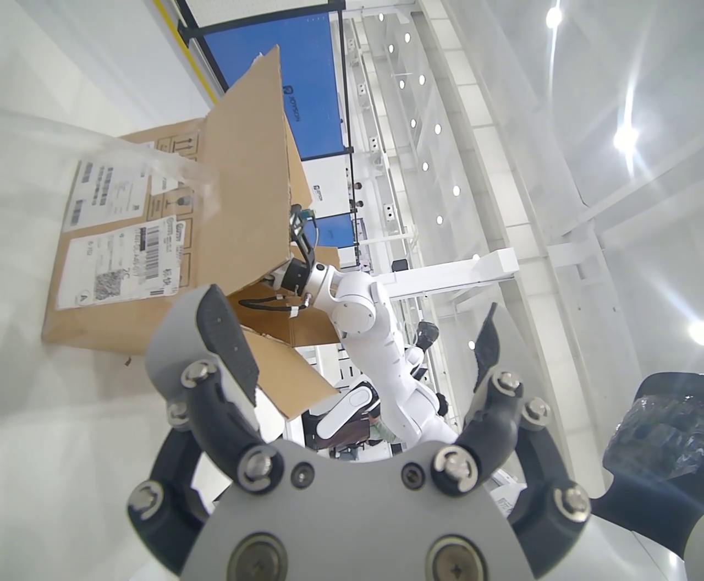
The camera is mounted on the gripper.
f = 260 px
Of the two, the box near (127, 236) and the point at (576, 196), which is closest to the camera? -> the box near (127, 236)
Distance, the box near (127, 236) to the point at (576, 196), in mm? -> 5109 millimetres
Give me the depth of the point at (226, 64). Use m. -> 1.974 metres
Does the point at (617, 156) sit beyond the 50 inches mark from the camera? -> yes
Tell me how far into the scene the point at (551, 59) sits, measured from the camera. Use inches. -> 137.5 inches
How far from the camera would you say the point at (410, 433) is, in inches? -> 19.4 inches
